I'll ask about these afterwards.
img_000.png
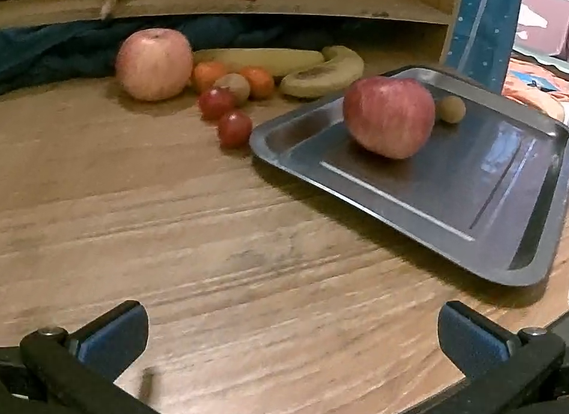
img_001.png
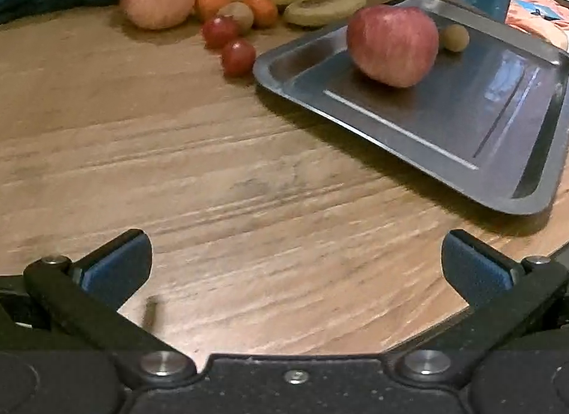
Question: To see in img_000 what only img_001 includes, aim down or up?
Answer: down

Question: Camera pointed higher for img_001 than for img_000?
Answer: no

